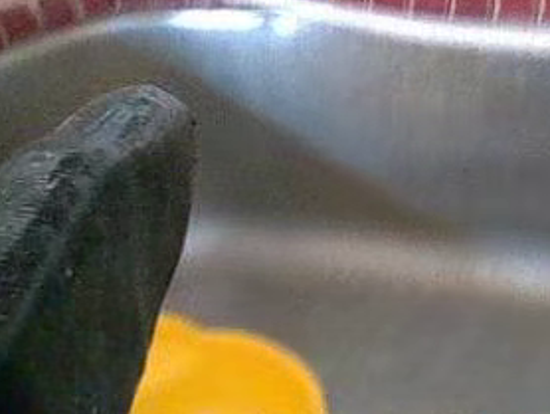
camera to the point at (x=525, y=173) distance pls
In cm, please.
About 35.0 centimetres.

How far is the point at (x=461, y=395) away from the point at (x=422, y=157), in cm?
It comes to 10.7 centimetres.

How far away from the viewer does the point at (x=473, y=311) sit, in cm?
The depth is 37.7 centimetres.

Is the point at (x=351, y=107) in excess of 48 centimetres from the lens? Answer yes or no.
no

